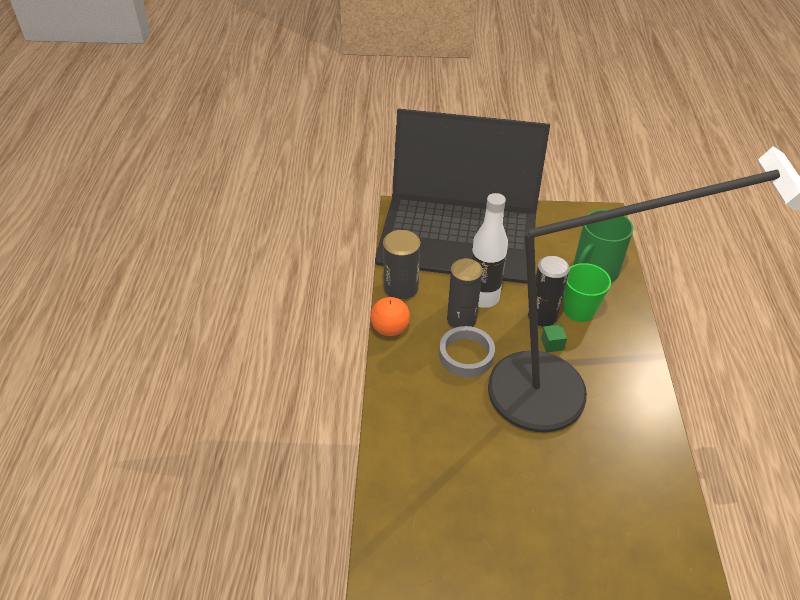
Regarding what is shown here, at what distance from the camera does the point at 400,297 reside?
4.470 feet

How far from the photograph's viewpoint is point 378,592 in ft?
3.274

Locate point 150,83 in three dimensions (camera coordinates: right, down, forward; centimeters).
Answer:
(-103.1, -89.4, 304.7)

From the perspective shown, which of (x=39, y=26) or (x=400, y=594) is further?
(x=39, y=26)

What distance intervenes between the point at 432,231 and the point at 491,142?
0.213 meters

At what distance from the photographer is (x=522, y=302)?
4.499ft

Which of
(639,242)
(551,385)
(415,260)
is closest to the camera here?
(551,385)

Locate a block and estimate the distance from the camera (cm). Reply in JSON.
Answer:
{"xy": [553, 338], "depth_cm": 126.9}

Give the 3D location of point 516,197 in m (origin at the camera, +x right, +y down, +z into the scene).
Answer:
(0.240, -0.211, 1.521)

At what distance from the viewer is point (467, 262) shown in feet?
4.100

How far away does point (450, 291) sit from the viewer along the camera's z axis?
127.1 cm

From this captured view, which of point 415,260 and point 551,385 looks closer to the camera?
point 551,385

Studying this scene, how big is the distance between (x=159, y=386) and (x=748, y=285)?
1.764 metres

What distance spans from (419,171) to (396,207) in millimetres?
88

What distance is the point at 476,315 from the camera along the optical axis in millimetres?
1312

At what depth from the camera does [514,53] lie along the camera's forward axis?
3.246 metres

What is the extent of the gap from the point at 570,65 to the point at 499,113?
51.0cm

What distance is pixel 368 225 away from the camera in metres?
2.445
